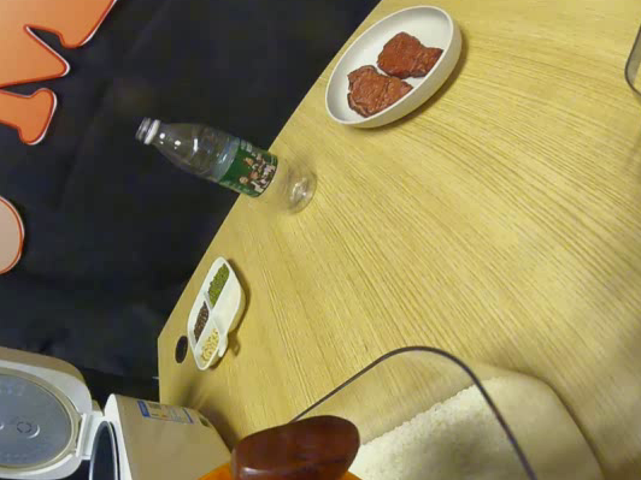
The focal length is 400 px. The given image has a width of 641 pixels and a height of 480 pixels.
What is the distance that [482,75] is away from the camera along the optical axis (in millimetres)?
311

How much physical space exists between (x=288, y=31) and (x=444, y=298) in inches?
22.46

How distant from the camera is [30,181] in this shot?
1.881ft

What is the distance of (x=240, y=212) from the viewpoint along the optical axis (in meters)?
0.68

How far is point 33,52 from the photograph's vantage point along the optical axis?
0.44 meters

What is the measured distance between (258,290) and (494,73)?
1.365ft

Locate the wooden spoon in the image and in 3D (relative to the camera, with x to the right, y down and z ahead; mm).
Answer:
(290, 474), at (-5, 61, 74)

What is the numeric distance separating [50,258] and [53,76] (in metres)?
0.43

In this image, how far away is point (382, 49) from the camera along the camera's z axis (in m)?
0.43

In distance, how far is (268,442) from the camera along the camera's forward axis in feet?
0.27

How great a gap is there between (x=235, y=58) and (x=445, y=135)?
1.433 ft

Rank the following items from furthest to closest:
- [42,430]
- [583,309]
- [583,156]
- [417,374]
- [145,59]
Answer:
[145,59], [42,430], [417,374], [583,156], [583,309]

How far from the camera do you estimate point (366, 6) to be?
575 mm

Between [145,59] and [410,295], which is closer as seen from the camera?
[410,295]

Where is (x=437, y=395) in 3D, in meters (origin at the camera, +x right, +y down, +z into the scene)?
(0.082, 0.113, 0.229)

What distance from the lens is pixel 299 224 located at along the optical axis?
487 millimetres

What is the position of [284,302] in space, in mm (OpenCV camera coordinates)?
(-41, 83, 447)

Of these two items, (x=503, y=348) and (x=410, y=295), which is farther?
(x=410, y=295)
